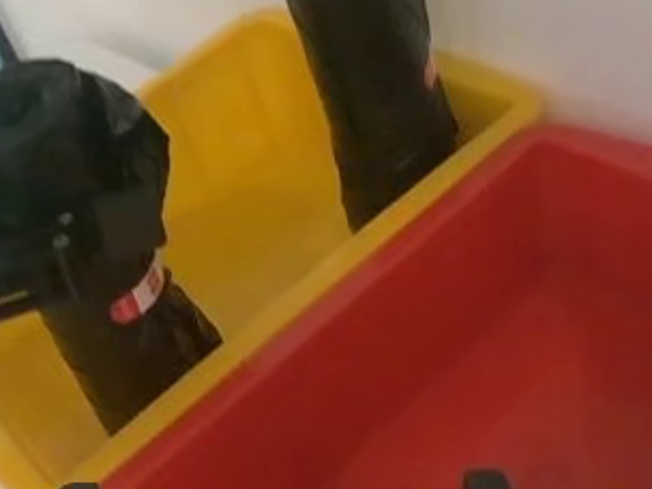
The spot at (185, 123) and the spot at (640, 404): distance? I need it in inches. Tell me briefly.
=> The real-world distance between the spot at (185, 123) and the spot at (640, 404) is approximately 9.8 inches.
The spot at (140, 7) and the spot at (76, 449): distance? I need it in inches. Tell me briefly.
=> The real-world distance between the spot at (140, 7) and the spot at (76, 449) is approximately 12.6 inches.
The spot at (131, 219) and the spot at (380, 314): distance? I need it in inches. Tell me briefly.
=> The real-world distance between the spot at (131, 219) and the spot at (380, 314) is approximately 3.9 inches.
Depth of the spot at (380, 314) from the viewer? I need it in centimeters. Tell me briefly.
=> The camera sees the spot at (380, 314) at a depth of 29.8 centimeters.
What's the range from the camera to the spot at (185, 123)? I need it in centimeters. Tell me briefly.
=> In this image, the depth of the spot at (185, 123) is roughly 42.8 centimeters.
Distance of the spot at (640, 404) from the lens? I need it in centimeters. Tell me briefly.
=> Seen from the camera, the spot at (640, 404) lies at a depth of 30.6 centimeters.
